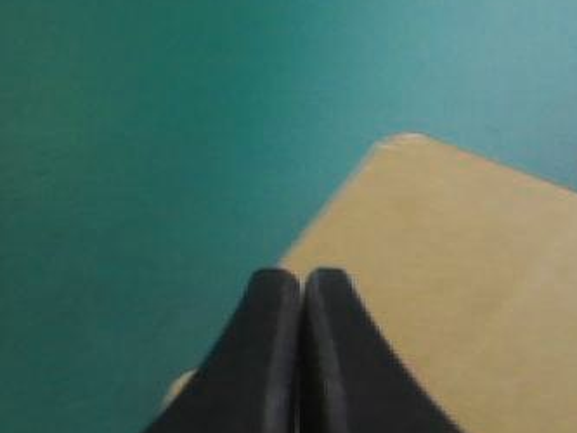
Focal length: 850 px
Question: Is pixel column 345, row 14 at less than 100 cm from the camera?
[A] No
[B] Yes
Answer: B

Question: closer to camera: pixel column 319, row 420 or pixel column 449, row 130?
[A] pixel column 449, row 130
[B] pixel column 319, row 420
Answer: B

Question: Depth check: is pixel column 38, row 28 in front of pixel column 290, row 246 from the camera's point of view?
[A] No
[B] Yes
Answer: A

Question: Quick one: how much further out is pixel column 311, row 215 than pixel column 241, row 402?
[A] 82.1 cm
[B] 42.9 cm
Answer: B

Question: Find the distance between pixel column 311, row 215 and pixel column 241, row 402.
[A] 71.3 cm
[B] 25.9 cm
[C] 43.0 cm
[D] 118.3 cm
Answer: C

